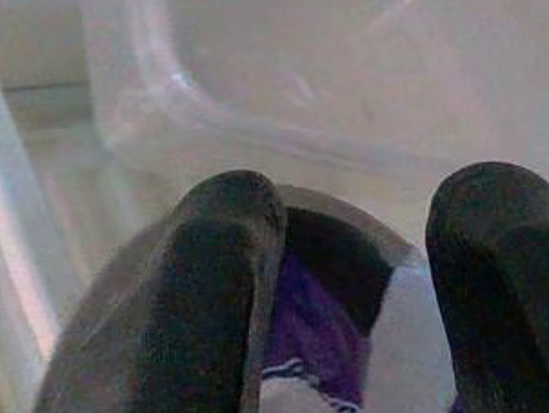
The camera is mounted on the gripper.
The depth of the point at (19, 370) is 0.30 m.
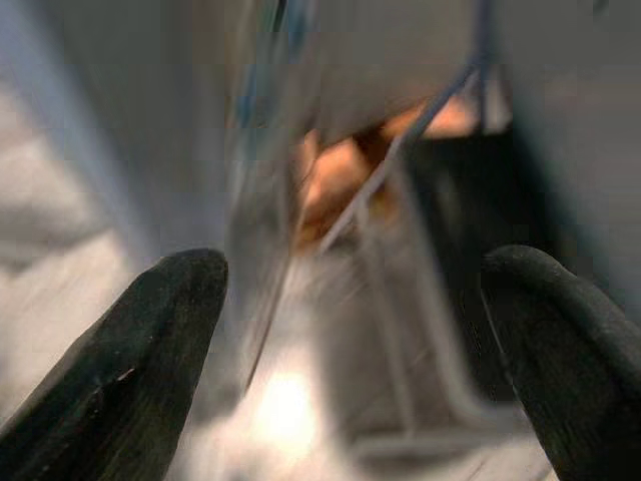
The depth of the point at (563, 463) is 0.07 m.
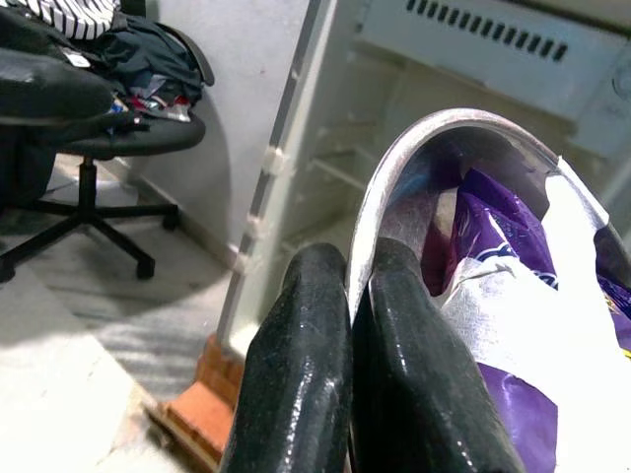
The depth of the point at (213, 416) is 0.82 m.
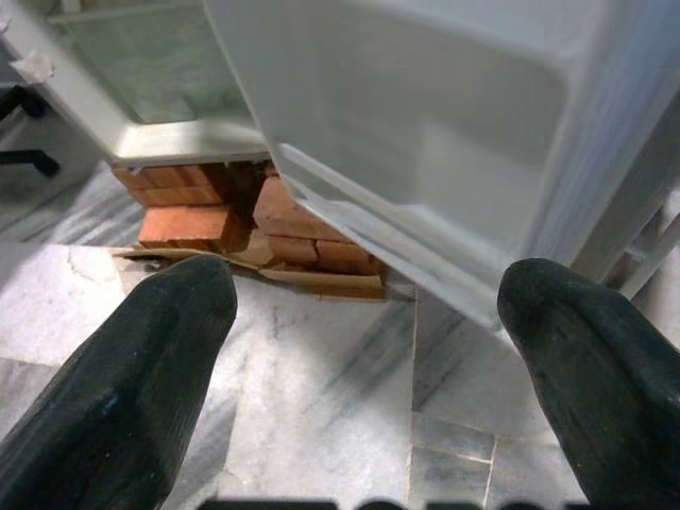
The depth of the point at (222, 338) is 0.10 m.
